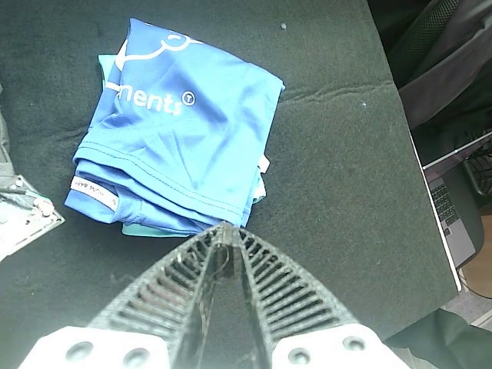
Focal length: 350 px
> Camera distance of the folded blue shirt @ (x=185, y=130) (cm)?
I'd estimate 32.4 cm.
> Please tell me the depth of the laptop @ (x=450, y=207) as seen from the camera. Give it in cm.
Around 92.8 cm.
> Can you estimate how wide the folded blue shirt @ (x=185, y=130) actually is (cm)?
It's about 17.1 cm across.
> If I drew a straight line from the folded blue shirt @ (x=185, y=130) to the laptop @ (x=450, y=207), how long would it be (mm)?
roughly 862 mm
